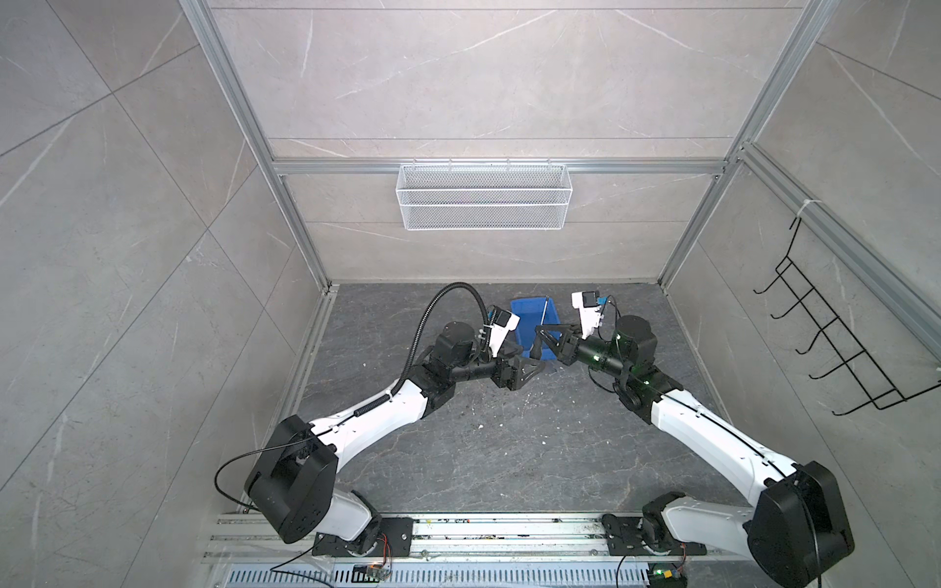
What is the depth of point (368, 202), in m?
1.033
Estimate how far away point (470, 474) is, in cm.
83.8
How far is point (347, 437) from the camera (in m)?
0.466
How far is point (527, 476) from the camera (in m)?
0.833
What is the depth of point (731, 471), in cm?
47.1
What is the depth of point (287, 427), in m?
0.452
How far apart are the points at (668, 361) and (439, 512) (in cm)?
74.5
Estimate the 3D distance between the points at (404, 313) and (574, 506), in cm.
72.0
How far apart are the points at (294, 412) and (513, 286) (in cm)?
75.9
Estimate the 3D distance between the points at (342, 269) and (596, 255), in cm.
86.4
